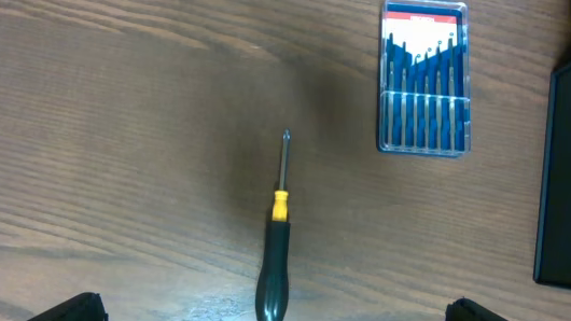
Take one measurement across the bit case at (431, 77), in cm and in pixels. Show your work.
Physical size ≈ 7.5 cm
Opposite edges: (380, 76), (469, 78)
Apparent size = √((469 - 380)² + (78 - 76)²) = 89 px
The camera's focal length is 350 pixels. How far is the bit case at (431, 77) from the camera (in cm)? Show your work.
Depth = focal length × physical size / apparent size = 350 × 7.5 / 89 = 29.5 cm
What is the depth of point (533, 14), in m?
0.307
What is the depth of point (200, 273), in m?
0.267
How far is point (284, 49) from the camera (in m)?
0.297
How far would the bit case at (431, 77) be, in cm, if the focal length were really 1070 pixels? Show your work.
Depth = focal length × physical size / apparent size = 1070 × 7.5 / 89 = 90.2 cm
